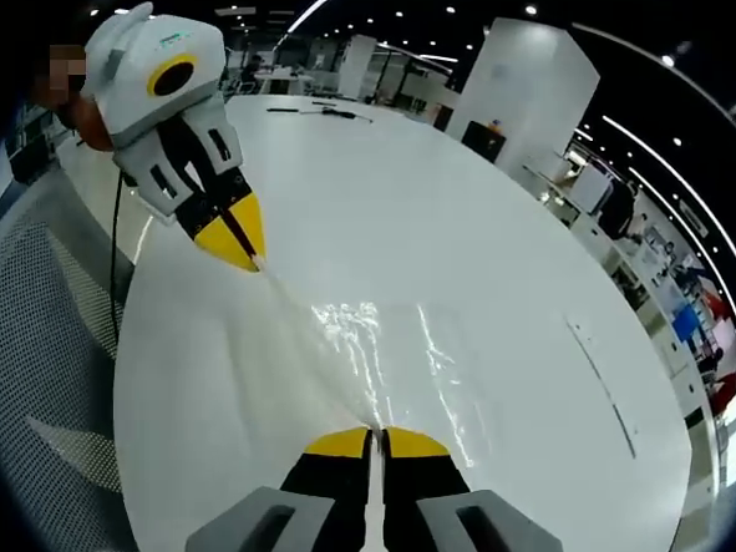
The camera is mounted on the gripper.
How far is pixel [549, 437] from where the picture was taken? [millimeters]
That's 193 millimeters.
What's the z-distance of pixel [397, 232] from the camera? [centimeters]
Maybe 37.4 centimeters.
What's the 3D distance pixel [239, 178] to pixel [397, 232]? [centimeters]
Around 25.1 centimeters.
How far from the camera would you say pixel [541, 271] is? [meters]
Roughly 0.449 meters.
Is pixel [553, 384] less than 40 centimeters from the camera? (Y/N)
Y
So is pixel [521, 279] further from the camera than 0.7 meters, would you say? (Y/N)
N
